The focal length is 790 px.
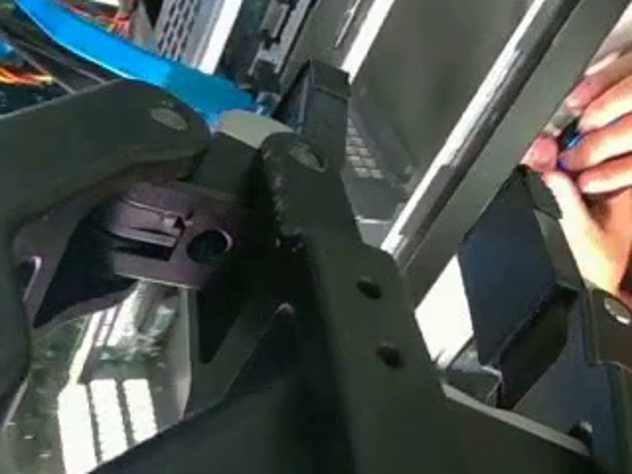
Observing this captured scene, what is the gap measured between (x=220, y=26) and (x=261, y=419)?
16.0 centimetres

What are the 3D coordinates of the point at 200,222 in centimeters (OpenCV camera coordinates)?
(-1.6, -0.2, 11.4)

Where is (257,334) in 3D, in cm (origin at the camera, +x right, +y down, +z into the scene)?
(-0.7, 1.3, 10.3)

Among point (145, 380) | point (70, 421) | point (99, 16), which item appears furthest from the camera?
point (145, 380)

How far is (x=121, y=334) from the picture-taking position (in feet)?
1.66

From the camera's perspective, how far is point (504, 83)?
238 millimetres

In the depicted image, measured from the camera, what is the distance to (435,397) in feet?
0.26

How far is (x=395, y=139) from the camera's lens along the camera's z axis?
1.034ft

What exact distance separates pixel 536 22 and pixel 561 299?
0.12 m

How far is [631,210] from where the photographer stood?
0.58 m

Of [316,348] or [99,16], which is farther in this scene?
[99,16]

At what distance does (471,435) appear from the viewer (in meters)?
0.09

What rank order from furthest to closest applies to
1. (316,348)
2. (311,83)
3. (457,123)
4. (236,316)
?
(457,123)
(311,83)
(236,316)
(316,348)

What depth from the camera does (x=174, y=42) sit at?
0.825 feet

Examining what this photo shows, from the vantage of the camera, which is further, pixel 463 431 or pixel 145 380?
pixel 145 380

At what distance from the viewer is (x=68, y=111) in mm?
100

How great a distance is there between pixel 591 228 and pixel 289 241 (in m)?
0.46

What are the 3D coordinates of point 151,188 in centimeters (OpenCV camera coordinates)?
(-2.2, -0.7, 10.6)

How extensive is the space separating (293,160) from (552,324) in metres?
0.05

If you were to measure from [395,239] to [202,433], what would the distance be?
206mm

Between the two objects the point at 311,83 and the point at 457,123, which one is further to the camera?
the point at 457,123

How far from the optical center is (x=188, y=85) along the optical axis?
173 mm
